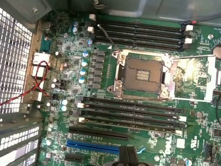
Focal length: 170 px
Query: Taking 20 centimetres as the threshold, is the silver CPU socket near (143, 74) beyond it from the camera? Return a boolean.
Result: True
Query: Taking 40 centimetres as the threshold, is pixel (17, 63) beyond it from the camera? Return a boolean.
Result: False
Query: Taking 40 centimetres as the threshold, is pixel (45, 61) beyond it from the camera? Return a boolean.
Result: False
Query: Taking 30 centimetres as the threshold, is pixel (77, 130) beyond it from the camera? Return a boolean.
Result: False
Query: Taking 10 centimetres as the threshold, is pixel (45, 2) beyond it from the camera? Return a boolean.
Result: True
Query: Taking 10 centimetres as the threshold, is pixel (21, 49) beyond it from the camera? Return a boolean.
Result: True
